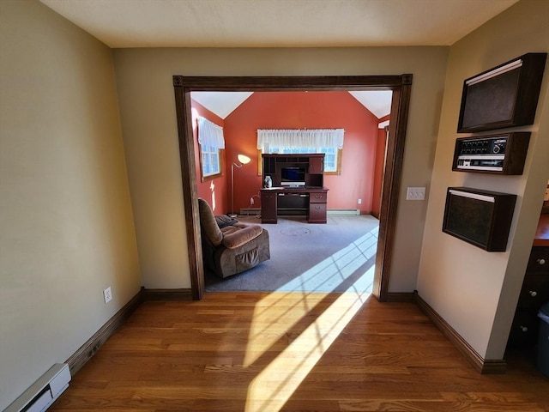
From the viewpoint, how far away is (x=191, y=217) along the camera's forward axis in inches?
83.1

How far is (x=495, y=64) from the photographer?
1.43m

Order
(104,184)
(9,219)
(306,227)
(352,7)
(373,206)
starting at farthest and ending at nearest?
(373,206) > (306,227) > (104,184) > (352,7) > (9,219)

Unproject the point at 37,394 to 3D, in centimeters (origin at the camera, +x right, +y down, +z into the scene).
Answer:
(-127, 101, 122)

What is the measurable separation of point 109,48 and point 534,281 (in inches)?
138

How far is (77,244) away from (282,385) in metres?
1.64

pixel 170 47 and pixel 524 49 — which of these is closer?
pixel 524 49

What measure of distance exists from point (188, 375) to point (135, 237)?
1.30 meters

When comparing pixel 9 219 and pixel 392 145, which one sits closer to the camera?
pixel 9 219

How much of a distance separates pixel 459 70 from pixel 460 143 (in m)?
0.60

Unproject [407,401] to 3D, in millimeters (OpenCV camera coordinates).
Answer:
(779, 1140, 1326)

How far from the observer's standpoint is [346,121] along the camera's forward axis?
18.4ft

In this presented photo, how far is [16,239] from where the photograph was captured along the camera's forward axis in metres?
1.17

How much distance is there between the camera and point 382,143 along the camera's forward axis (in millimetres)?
5508

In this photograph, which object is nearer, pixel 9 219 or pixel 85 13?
pixel 9 219

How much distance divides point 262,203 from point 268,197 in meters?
0.18

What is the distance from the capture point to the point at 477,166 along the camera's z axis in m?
1.45

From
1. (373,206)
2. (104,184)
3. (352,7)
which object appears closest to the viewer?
(352,7)

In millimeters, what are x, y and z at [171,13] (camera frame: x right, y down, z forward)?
(-638, -1189, 1401)

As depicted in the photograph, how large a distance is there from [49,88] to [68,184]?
0.56 metres

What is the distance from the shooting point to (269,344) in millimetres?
1732

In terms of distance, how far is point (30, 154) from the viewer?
4.06 feet

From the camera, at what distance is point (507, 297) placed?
1.39 m
